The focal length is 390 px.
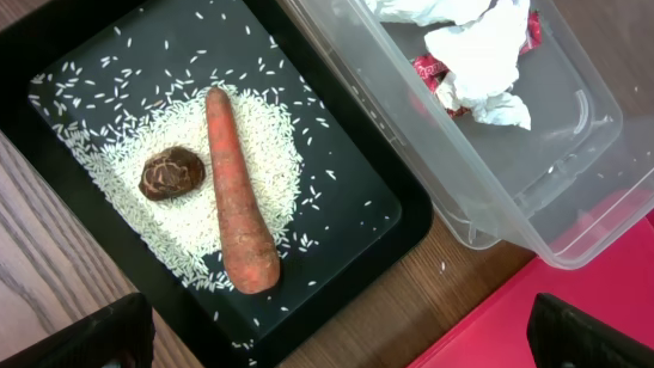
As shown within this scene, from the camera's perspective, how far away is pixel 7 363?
0.211 feet

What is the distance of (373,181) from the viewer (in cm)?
30.4

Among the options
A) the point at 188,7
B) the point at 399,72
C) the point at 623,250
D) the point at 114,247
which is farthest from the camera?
the point at 623,250

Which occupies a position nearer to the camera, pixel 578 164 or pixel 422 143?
pixel 422 143

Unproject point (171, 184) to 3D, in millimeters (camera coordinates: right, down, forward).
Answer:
(-101, 0, 258)

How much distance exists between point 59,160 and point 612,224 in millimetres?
356

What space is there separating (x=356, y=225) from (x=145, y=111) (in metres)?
0.177

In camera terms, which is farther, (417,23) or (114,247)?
(417,23)

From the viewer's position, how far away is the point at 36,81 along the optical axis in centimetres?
27.7

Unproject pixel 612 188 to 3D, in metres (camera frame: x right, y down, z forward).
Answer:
(0.193, 0.003, 0.252)

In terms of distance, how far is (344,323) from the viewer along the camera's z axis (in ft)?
0.991

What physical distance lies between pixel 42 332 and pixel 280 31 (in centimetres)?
27.1

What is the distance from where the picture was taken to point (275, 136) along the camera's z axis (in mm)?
294

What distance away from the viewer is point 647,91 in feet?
0.939

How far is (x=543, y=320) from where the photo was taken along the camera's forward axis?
0.087m

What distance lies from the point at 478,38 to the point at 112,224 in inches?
11.59

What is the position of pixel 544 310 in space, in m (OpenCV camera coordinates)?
(0.050, 0.029, 0.087)

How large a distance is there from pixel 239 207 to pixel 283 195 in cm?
4.2

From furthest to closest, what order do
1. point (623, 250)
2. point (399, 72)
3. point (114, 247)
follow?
point (623, 250) → point (114, 247) → point (399, 72)

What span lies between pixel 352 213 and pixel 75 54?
0.755 ft

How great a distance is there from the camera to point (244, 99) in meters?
0.292

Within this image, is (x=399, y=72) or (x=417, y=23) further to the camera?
(x=417, y=23)

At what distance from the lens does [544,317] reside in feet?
0.287
